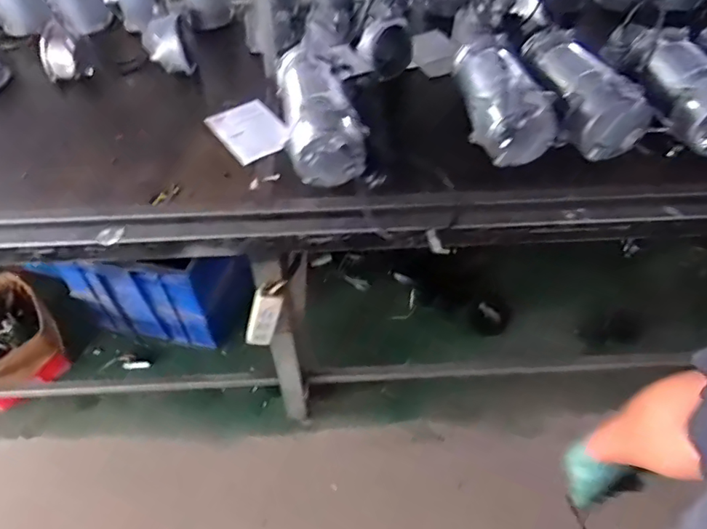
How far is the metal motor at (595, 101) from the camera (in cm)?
110.7
